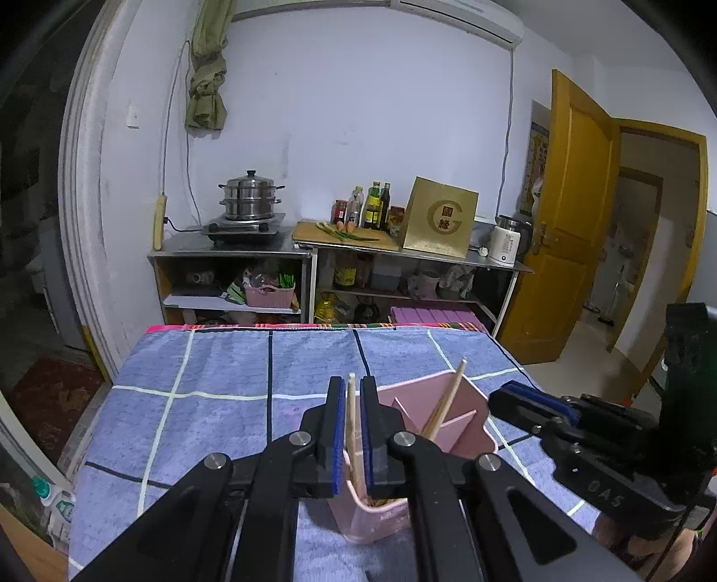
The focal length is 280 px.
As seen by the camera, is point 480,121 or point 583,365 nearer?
point 480,121

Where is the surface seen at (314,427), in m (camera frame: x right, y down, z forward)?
(-0.014, 0.039, 0.089)

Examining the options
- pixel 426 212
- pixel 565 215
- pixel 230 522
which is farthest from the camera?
pixel 565 215

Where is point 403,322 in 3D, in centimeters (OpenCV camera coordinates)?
(24.1, 4.5, 138.4)

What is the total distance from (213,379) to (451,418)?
1.132 feet

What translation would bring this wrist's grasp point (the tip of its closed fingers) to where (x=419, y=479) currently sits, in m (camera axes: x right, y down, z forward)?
(0.017, 0.008, -0.070)

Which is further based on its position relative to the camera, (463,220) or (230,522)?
(463,220)

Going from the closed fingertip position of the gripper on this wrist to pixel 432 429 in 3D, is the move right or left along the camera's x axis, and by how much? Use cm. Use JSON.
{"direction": "right", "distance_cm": 6.2}

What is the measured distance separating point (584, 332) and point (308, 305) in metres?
3.025

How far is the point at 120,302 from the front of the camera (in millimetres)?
774

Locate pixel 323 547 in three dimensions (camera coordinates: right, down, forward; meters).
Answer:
(-0.032, 0.235, 0.200)

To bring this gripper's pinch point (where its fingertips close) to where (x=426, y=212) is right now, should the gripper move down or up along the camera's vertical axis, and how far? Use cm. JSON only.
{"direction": "up", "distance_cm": 45.1}

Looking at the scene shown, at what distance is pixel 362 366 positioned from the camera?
463mm

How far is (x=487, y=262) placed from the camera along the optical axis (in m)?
1.202

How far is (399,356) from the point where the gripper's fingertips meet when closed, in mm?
382

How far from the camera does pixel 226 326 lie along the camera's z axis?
496 mm

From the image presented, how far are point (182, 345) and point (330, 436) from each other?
467 mm

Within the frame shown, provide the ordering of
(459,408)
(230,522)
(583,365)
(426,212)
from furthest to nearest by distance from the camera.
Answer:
(583,365)
(426,212)
(459,408)
(230,522)

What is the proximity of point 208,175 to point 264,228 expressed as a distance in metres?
0.657

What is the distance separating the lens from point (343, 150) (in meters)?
1.279

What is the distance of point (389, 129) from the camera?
123.8cm

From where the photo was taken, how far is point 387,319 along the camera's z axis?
1.576 meters

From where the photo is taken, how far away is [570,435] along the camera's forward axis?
0.094 metres

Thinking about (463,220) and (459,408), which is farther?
(463,220)

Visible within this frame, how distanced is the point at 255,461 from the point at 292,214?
149.7 cm

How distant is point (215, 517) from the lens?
0.046m

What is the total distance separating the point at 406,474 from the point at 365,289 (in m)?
1.462
